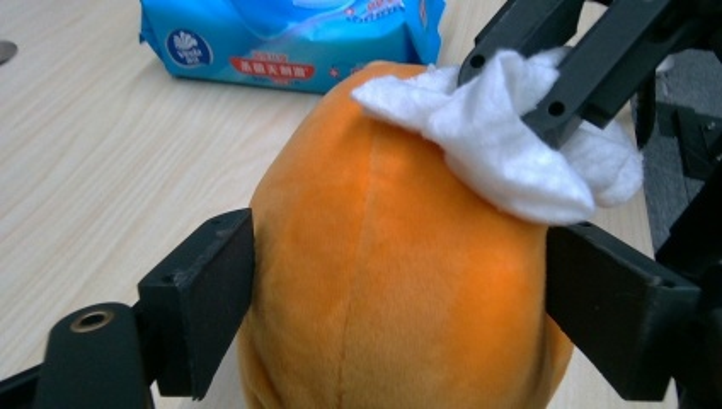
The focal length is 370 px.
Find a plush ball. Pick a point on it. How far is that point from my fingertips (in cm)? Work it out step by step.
Where the fingertips would meet: pixel (392, 229), depth ~ 11.4 cm
Plush ball: pixel (397, 321), depth ~ 6.9 cm
Forward = object depth - fingertip depth = 6.9 - 11.4 = -4.5 cm
Right of the fingertips ~ -0.3 cm
Down from the fingertips ~ 1.4 cm
Distance = sqrt(forward**2 + right**2 + down**2) = sqrt((-4.5)**2 + (-0.3)**2 + 1.4**2) = 4.7 cm
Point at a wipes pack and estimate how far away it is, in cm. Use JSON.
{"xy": [292, 45], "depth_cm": 24.2}
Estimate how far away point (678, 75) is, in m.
1.300
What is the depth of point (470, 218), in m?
0.070
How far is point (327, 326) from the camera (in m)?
0.072
